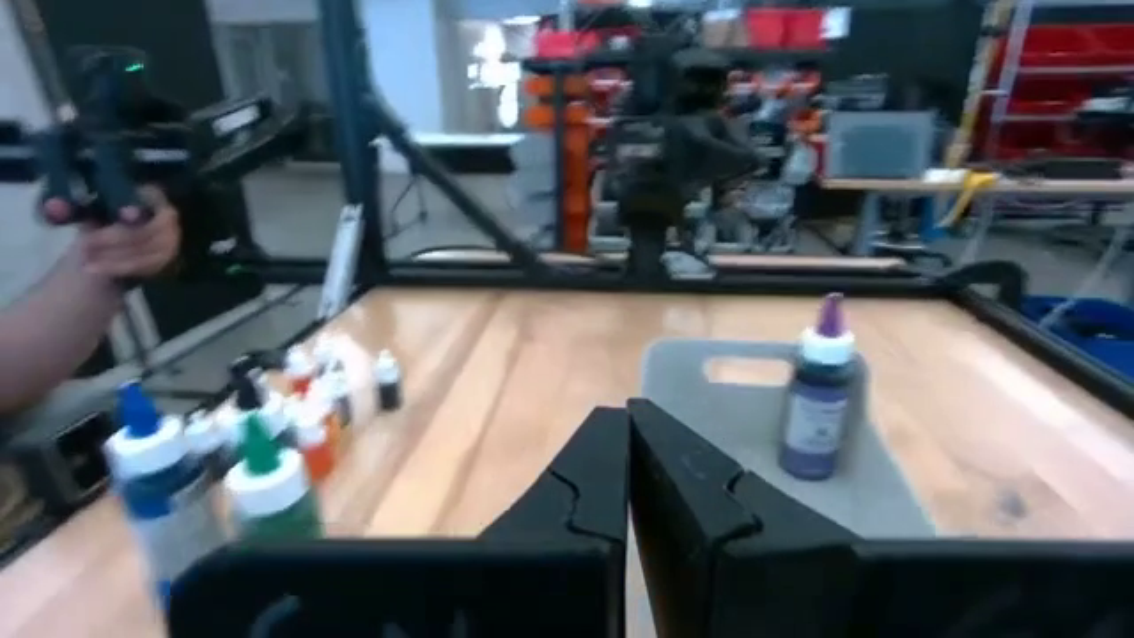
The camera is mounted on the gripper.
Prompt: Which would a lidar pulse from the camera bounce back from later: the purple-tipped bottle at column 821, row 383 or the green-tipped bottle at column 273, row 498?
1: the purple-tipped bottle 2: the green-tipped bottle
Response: 1

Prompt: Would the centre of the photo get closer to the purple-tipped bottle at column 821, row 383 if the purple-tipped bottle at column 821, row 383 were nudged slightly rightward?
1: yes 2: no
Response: 2

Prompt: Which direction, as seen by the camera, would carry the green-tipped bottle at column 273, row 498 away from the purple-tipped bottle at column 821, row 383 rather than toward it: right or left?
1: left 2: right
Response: 1

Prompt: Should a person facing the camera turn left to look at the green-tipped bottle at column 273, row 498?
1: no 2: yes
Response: 1

